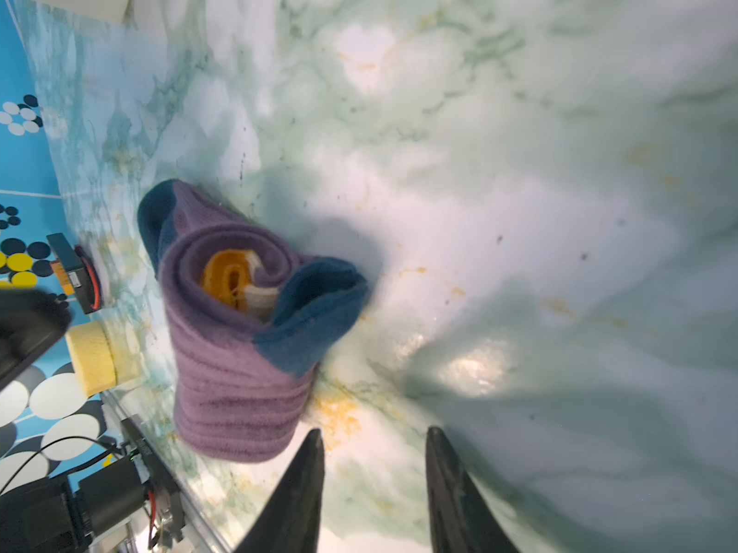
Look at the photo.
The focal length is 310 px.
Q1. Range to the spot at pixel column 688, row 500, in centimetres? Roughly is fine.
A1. ~6 cm

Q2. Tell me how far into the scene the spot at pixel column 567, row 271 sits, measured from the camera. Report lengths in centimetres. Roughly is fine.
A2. ~7 cm

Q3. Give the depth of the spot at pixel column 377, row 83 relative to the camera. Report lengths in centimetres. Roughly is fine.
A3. ~9 cm

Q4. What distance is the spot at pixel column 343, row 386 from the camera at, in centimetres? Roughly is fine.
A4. ~13 cm

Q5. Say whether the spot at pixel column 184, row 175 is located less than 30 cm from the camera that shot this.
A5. yes

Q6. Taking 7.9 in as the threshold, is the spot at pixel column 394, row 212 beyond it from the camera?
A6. no

